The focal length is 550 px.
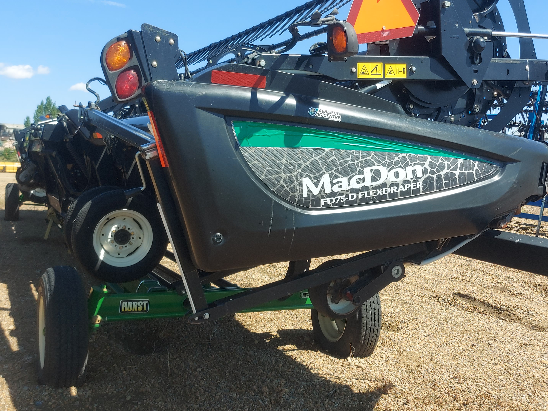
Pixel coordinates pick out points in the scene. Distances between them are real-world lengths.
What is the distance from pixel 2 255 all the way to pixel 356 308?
5.68 metres

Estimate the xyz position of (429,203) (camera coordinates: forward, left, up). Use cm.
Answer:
(248, -71, 1)

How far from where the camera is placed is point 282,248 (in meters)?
2.31

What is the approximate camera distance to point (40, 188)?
342 inches

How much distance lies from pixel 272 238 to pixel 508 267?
1762 millimetres

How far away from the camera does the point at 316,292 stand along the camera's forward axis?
300cm

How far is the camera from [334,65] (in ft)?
8.30

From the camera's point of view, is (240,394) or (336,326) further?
(336,326)

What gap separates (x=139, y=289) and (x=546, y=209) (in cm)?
1101

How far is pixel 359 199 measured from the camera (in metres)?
2.37

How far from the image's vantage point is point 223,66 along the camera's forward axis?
7.29 ft

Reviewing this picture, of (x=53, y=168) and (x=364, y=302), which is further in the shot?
(x=53, y=168)

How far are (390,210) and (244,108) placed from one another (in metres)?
0.78

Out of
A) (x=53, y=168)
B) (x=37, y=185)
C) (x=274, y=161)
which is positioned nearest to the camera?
(x=274, y=161)

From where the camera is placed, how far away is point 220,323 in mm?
4545

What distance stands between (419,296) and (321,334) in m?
1.85

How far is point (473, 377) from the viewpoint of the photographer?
11.7 feet

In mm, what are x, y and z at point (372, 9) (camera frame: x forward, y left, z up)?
(2795, -510, 1015)

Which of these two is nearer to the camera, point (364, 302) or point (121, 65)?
point (121, 65)

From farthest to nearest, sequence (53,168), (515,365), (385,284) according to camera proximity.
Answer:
(53,168) > (515,365) > (385,284)

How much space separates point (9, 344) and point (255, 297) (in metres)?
2.29

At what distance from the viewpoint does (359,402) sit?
324cm

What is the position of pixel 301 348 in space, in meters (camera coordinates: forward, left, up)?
(4.12, -0.21, -1.06)
